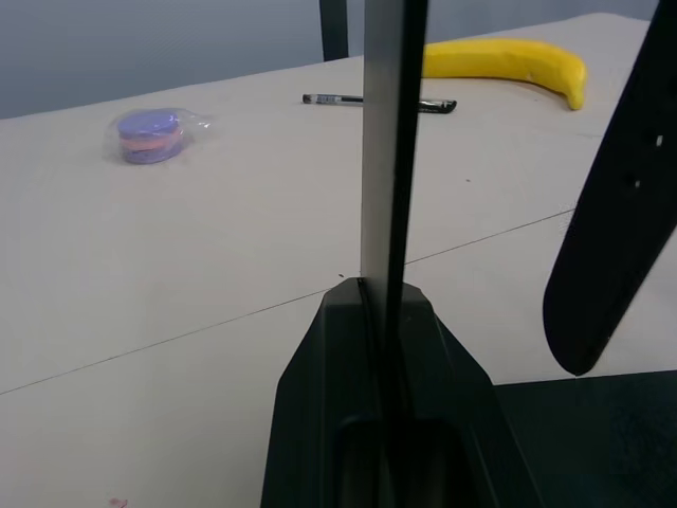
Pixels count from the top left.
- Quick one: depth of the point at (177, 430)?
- 14.9 centimeters.
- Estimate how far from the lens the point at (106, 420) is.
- 15.4 centimeters.
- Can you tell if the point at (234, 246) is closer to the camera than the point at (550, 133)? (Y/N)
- Y.
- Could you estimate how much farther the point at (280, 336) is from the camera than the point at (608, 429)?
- 4.8 centimeters.
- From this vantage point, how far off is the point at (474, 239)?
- 22.5 centimeters.
